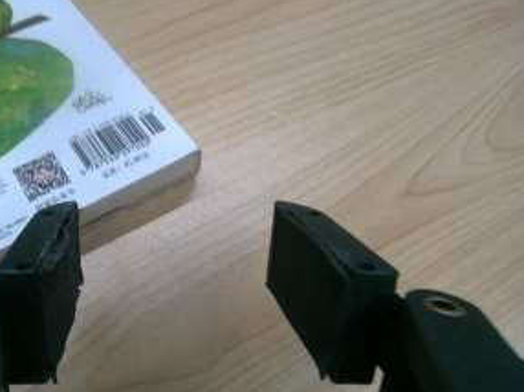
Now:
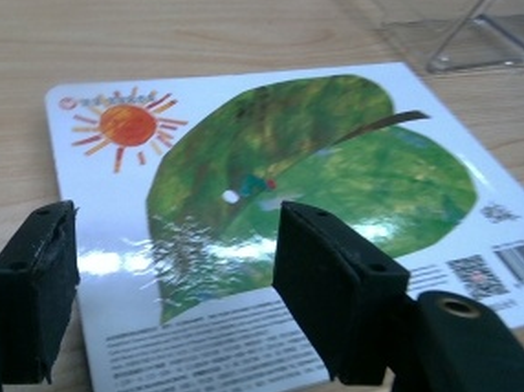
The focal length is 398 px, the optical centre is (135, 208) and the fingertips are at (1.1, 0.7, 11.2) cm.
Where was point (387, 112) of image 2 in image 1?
[1, 26]
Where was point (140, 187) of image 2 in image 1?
out of view
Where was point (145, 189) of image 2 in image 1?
out of view
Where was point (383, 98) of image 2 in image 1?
[3, 11]
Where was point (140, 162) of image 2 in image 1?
out of view
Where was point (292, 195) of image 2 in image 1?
out of view
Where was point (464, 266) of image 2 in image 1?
[31, 168]
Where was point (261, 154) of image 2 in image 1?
out of view
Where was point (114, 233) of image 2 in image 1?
out of view
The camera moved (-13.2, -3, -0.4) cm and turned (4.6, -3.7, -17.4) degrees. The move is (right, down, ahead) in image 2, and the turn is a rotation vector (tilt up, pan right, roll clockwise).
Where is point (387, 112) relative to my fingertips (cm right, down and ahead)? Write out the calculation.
Same point in image 1: (1, 26)
Lens distortion: small
Without the rotation = (1, 26) rotated by (-4.6, 3.7, 17.4) degrees = (85, 39)
Shift in x = 85 − 387 = -302 px
Pixels from centre = 85 − 135 = -50 px
Depth = (focal length × move right − pixels from centre × move ahead) / shift = (398 × (-13.2) − (-50) × (-0.4)) / (-302) = (-5253.6 − 20) / (-302) = -5273.6 / (-302) = 17.5 cm
Right of the camera = (x − centre x) × depth / focal length = (387 − 135) × 17.5 / 398 = 11.1 cm
Down from the camera = (y − centre y) × depth / focal length = (112 − 208) × 17.5 / 398 = -4.2 cm
From the fingertips = (right, down, depth) − fingertips = (11.1, -4.2, 17.5) − (1.1, 0.7, 11.2) = (10.0, -4.9, 6.3) cm
Between the fingers? no
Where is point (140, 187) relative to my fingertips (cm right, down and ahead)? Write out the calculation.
Same point in image 1: out of view, so can't triangulate
Estimated depth ≈ 13.6 cm
Right of the camera = (x − centre x) × depth / focal length = (140 − 135) × 13.6 / 398 = 0.2 cm
Down from the camera = (y − centre y) × depth / focal length = (187 − 208) × 13.6 / 398 = -0.7 cm
From the fingertips = (right, down, depth) − fingertips = (0.2, -0.7, 13.6) − (1.1, 0.7, 11.2) = (-0.9, -1.4, 2.4) cm
Between the fingers? no
